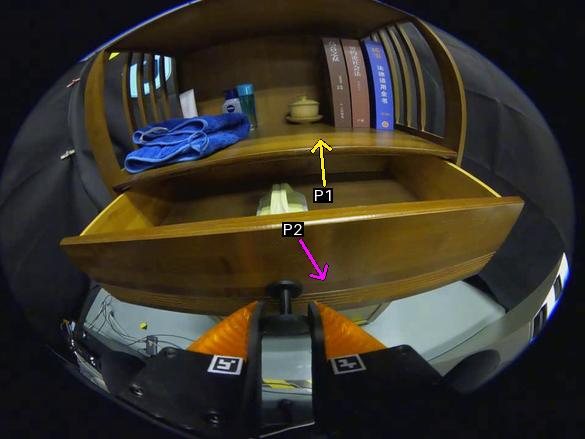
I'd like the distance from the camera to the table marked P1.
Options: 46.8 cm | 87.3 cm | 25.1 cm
25.1 cm
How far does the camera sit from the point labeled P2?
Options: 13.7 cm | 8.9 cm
13.7 cm
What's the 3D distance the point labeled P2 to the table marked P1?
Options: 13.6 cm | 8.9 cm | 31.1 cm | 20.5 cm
20.5 cm
